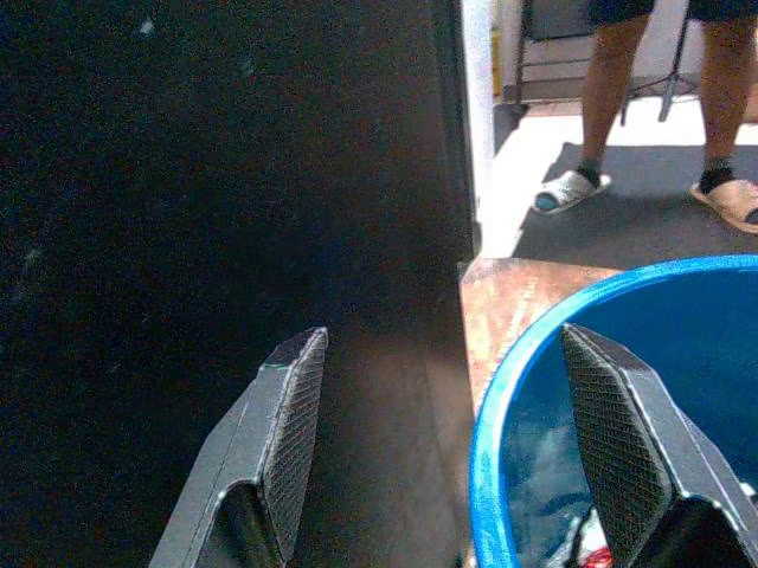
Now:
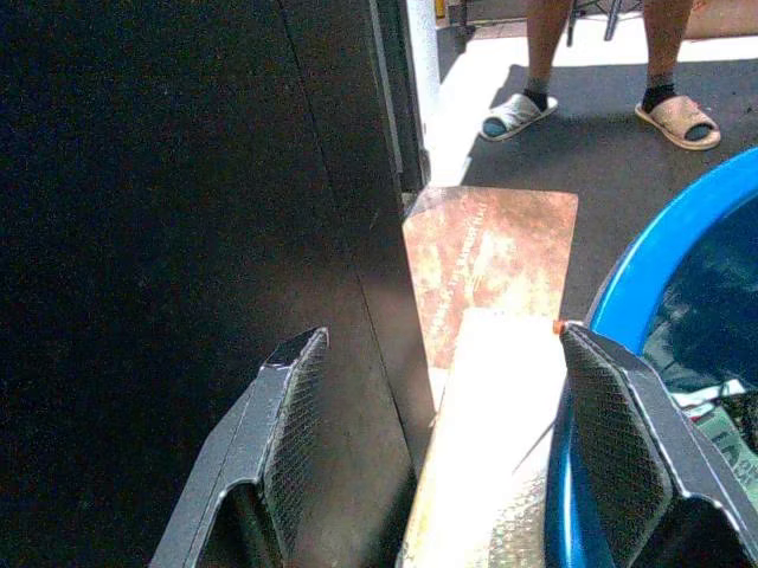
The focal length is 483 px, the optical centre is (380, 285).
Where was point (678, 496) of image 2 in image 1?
on the gripper
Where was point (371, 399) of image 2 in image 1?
[426, 479]
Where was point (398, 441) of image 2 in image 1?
[448, 526]
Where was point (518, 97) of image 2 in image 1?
[570, 174]
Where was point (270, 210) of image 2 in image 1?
[358, 300]
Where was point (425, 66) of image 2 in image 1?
[482, 144]
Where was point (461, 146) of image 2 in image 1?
[512, 219]
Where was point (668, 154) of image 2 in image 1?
[727, 237]
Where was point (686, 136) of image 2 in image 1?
[746, 219]
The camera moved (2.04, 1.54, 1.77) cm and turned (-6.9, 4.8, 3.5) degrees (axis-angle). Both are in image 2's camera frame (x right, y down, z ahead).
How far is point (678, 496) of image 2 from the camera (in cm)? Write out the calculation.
Same point in image 1: it moves with the camera, so can't triangulate
Depth by eye ≈ 6.6 cm
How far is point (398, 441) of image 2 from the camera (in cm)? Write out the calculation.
Same point in image 1: (448, 526)
Lens distortion: small
With the camera's turn undone = (448, 526) rotated by (6.9, -4.8, -3.5) degrees = (417, 452)
Parallax in x = 417 - 398 = 19 px
Pixels from centre = 417 - 380 = 37 px
Depth = (focal length × move right - pixels from centre × move ahead) / parallax = (483 × 2.04 - 37 × 1.77) / 19 = (985.32 - 65.49) / 19 = 919.83 / 19 = 48.4 cm
